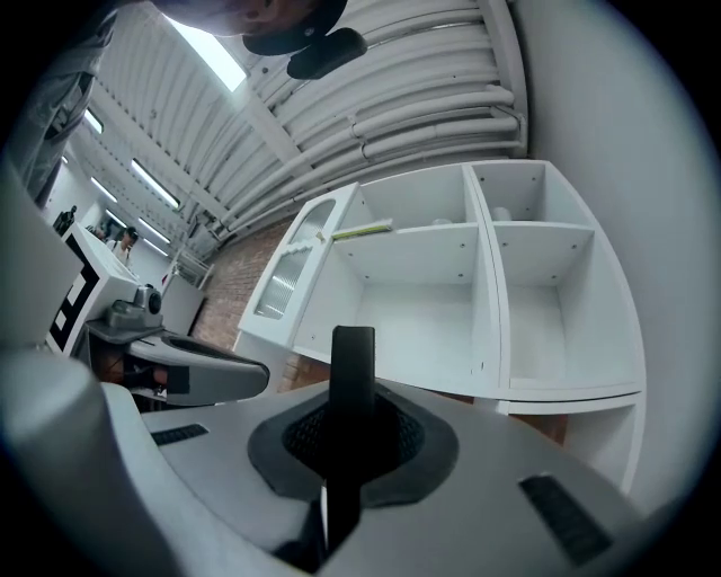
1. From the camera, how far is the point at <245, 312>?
521 millimetres
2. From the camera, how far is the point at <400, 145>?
881 millimetres
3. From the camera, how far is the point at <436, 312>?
502 millimetres
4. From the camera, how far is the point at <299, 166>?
1160 millimetres
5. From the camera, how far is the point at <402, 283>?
597 millimetres
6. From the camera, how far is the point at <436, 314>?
498 millimetres
